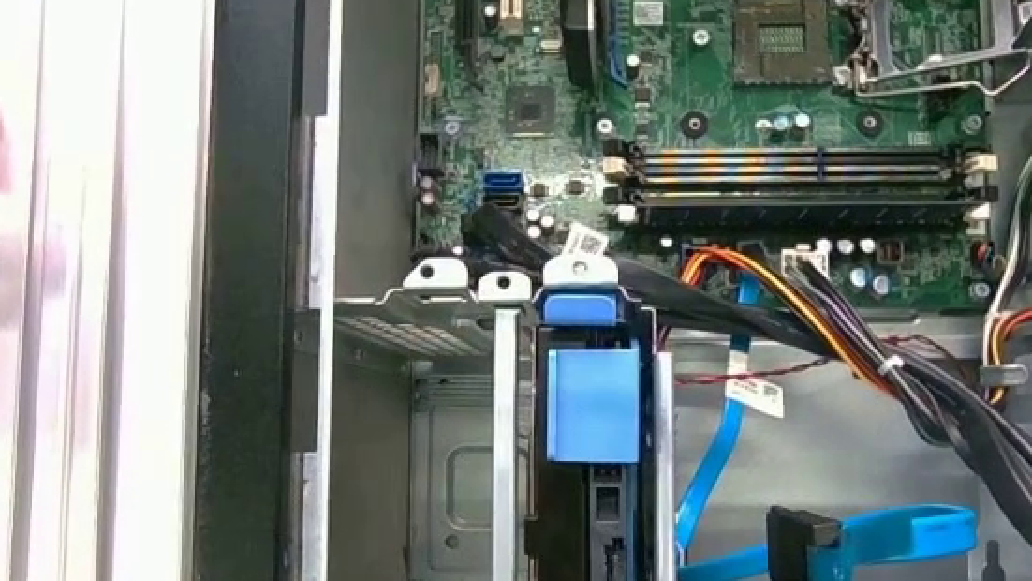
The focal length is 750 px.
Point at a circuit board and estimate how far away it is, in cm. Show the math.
Position in the image: (710, 64)
Edges: (422, 110), (986, 110)
Apparent span = 986 - 422 = 564 px
Physical span ~ 24.3 cm
Distance = focal length * physical span / apparent span = 750 * 24.3 / 564 = 32.3 cm
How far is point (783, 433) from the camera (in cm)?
32.7
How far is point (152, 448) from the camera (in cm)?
33.7
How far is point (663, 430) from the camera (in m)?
0.182
